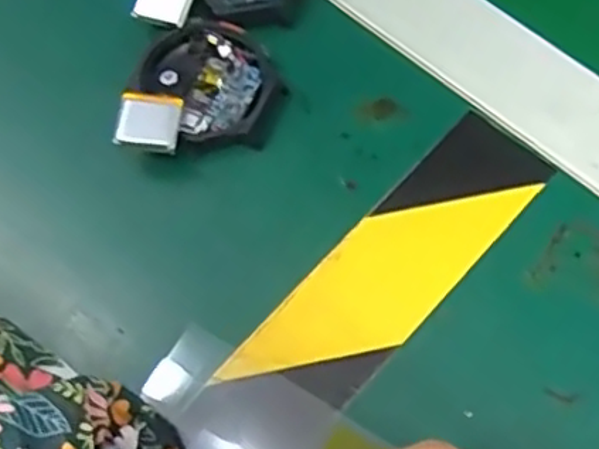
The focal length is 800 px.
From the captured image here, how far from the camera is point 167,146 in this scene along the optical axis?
282 mm

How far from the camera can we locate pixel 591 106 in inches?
11.80

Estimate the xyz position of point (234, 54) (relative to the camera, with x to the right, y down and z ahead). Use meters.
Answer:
(-0.025, -0.064, 0.307)

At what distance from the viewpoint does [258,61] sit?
0.304 m

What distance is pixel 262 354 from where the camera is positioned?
0.267 meters

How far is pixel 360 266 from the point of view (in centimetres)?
27.9

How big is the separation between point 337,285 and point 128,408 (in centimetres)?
8.2

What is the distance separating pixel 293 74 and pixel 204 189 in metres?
0.055

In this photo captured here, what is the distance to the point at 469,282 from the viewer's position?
10.82 inches

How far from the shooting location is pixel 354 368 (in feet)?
0.869

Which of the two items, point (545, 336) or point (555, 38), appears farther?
point (555, 38)

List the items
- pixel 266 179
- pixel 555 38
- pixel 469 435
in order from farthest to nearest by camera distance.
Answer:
pixel 555 38
pixel 266 179
pixel 469 435

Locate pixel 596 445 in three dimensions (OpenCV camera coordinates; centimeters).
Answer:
(9.5, 7.1, 25.2)

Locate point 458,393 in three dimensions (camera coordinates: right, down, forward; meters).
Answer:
(0.052, 0.055, 0.260)

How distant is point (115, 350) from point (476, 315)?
0.123 meters

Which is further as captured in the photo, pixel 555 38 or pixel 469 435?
pixel 555 38

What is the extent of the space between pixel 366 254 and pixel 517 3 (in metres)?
0.685

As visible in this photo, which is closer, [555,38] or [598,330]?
[598,330]

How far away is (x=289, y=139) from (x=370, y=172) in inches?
1.30

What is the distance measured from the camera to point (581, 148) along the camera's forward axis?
0.292 meters

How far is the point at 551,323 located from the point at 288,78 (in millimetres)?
132

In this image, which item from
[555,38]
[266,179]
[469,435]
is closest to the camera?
[469,435]

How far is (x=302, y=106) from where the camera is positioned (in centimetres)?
30.5
